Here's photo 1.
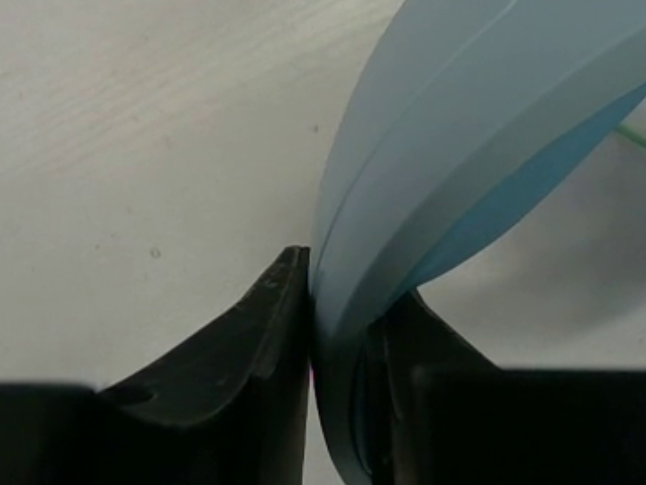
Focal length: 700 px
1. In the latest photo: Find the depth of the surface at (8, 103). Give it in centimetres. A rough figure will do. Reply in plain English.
Approximately 29cm.
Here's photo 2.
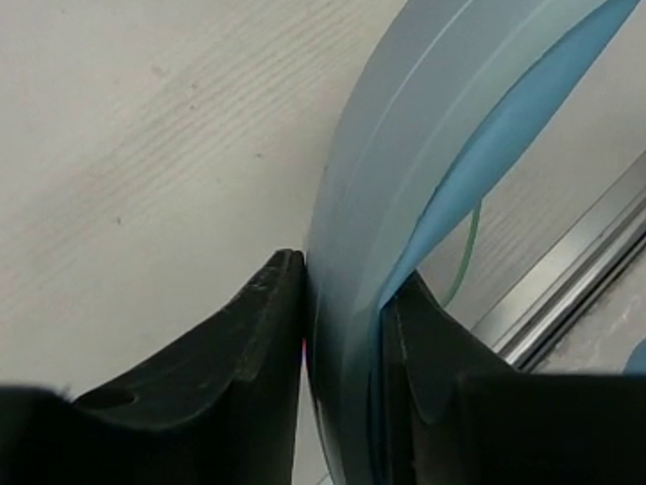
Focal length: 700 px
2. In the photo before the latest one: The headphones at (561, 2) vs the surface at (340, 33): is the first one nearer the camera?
yep
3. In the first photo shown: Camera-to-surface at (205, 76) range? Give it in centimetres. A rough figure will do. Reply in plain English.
Somewhere near 29cm.
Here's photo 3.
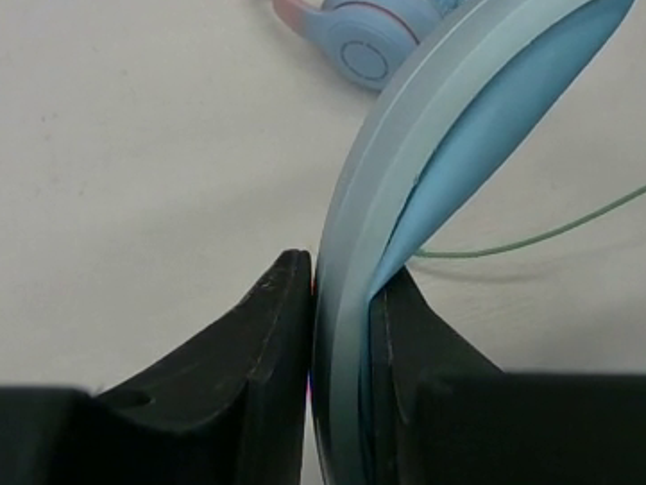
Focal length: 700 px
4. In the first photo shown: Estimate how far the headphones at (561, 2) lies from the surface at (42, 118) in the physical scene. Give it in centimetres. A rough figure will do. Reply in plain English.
I get 26cm.
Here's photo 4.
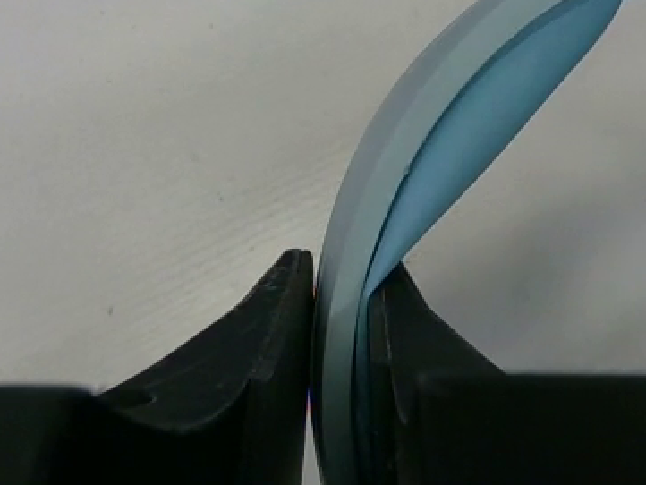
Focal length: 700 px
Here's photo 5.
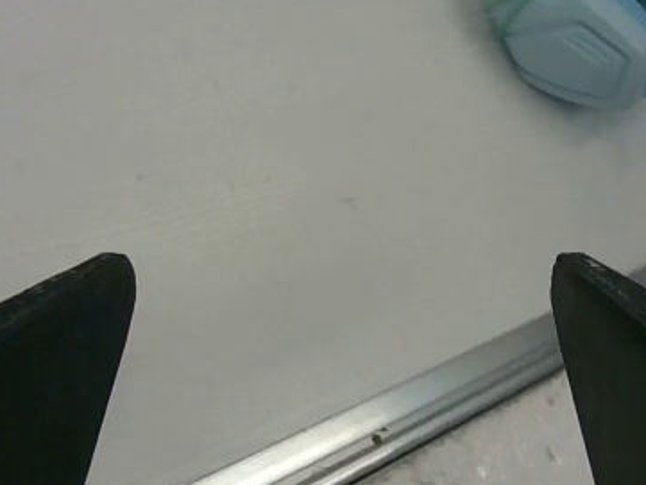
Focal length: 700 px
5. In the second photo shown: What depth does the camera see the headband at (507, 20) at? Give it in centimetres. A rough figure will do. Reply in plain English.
It's 10cm away.
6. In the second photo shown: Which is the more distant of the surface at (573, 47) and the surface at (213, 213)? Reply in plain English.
The surface at (213, 213) is further.
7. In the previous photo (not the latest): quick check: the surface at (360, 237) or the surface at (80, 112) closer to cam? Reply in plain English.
The surface at (360, 237), it seems.
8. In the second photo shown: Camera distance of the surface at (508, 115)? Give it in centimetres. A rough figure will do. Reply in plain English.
Estimated at 11cm.
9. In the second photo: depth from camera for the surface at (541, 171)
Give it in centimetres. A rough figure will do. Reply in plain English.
Around 39cm.
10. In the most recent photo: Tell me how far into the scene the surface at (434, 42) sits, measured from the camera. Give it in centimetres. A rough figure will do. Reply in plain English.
The camera is 50cm from the surface at (434, 42).
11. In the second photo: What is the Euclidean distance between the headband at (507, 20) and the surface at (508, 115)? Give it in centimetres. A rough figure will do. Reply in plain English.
~2cm
